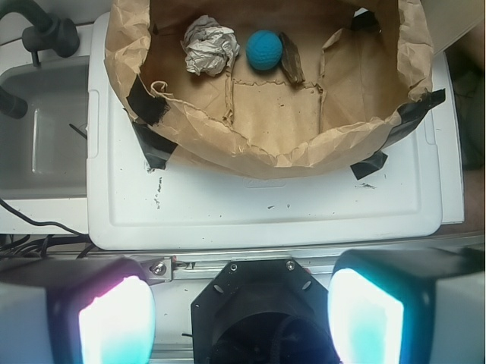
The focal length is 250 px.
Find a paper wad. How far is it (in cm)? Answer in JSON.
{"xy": [209, 45], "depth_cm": 25.8}
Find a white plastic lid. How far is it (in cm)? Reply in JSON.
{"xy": [266, 205], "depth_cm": 28.9}
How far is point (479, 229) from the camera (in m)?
0.28
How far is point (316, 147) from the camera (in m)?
0.18
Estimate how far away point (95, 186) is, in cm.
29.6
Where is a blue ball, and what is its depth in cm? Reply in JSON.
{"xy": [263, 51], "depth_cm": 26.3}
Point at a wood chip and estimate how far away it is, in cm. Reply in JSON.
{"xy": [291, 64], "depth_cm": 27.9}
